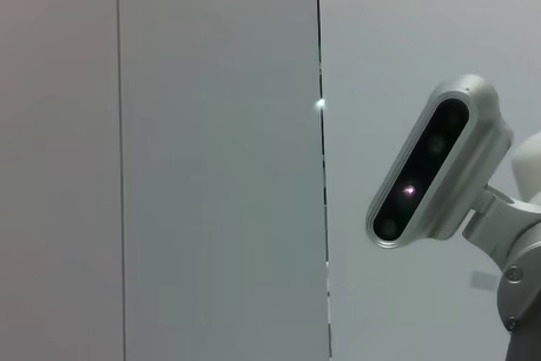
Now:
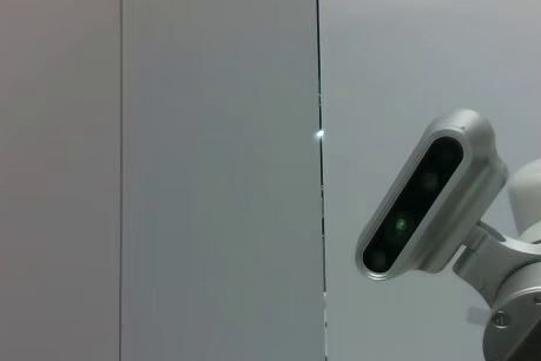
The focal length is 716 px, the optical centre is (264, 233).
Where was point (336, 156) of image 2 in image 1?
[337, 127]
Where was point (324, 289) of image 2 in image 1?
[327, 261]
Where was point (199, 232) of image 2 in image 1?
[202, 205]
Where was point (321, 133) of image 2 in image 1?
[322, 103]
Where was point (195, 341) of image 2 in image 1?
[199, 314]
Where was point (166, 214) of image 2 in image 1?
[168, 187]
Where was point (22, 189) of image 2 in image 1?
[24, 163]
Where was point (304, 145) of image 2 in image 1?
[304, 121]
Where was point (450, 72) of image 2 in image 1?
[452, 39]
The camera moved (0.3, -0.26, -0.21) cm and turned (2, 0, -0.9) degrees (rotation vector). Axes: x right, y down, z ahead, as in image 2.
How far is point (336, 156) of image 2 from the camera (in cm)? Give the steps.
Match in image 1: (337, 127)
Lens distortion: small
Without the rotation = (337, 127) rotated by (-2, 0, 0.9) degrees = (338, 154)
Disparity in x = 338 − 336 = 2 px, too small to triangulate
Depth by eye ≈ 97.4 cm
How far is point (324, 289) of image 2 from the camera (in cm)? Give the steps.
Match in image 1: (327, 261)
Lens distortion: small
Without the rotation = (327, 261) rotated by (-2, 0, 0.9) degrees = (326, 287)
Disparity in x = 326 − 324 = 2 px, too small to triangulate
Depth by eye ≈ 97.5 cm
